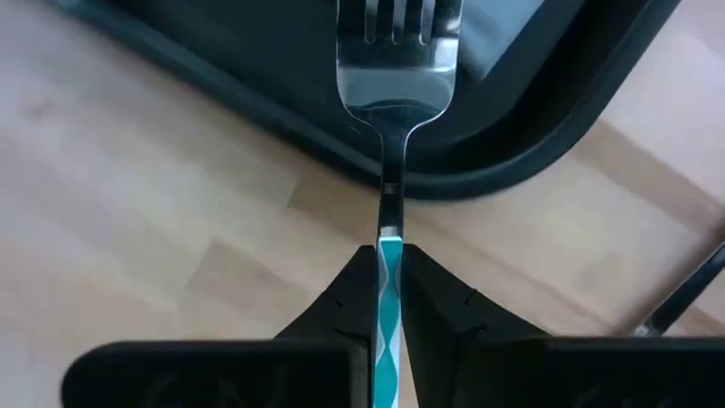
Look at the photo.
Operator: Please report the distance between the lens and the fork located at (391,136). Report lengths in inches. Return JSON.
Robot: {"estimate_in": 3.7}
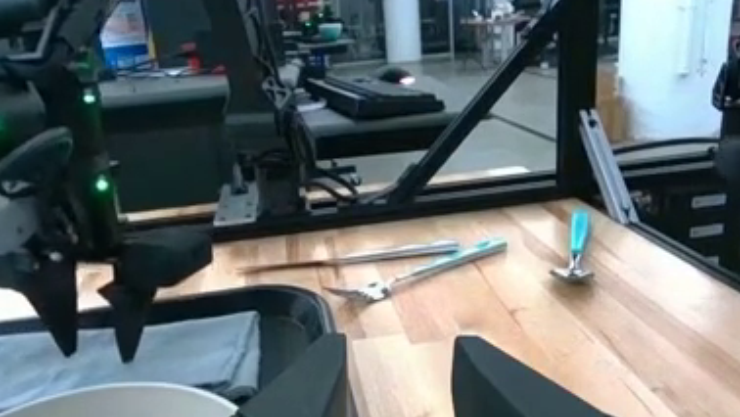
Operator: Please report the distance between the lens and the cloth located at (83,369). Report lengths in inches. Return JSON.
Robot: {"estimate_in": 18.0}
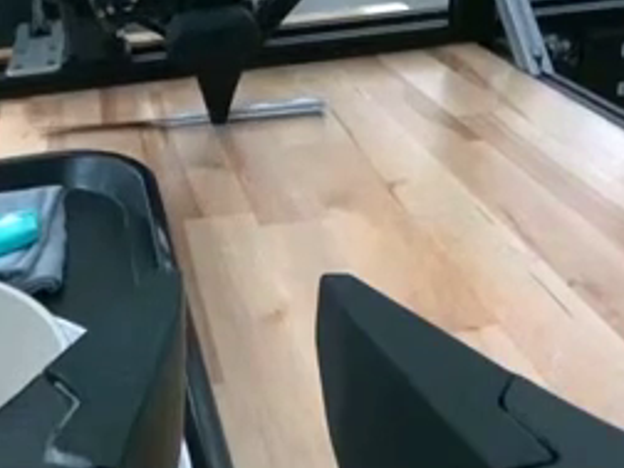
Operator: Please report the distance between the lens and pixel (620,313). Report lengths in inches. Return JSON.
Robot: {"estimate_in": 16.6}
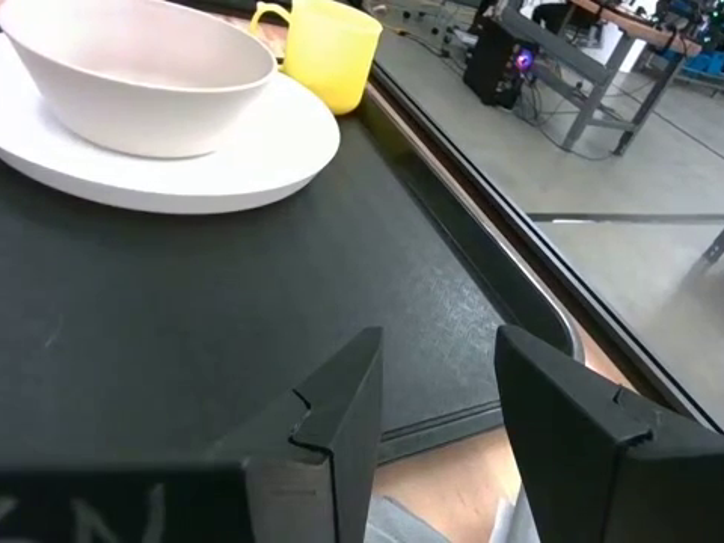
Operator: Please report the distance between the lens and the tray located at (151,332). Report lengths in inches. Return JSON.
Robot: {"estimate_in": 9.9}
